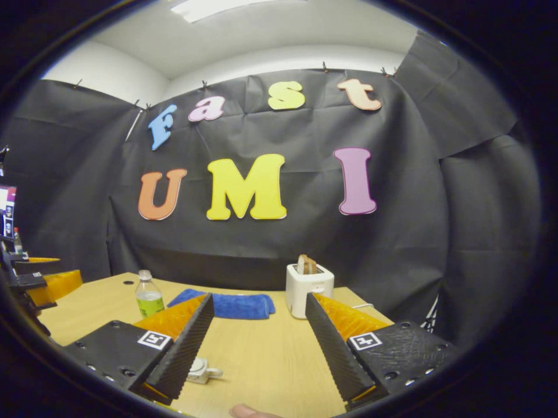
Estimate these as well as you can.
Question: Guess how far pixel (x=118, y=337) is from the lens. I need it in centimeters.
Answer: 4.2 centimeters

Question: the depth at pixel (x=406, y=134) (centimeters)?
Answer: 69.8 centimeters

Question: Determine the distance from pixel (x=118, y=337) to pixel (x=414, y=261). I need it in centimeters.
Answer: 85.1 centimeters

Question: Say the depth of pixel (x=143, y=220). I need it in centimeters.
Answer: 83.2 centimeters

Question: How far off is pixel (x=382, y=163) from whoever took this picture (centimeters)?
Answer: 69.9 centimeters

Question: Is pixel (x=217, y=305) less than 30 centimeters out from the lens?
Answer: no

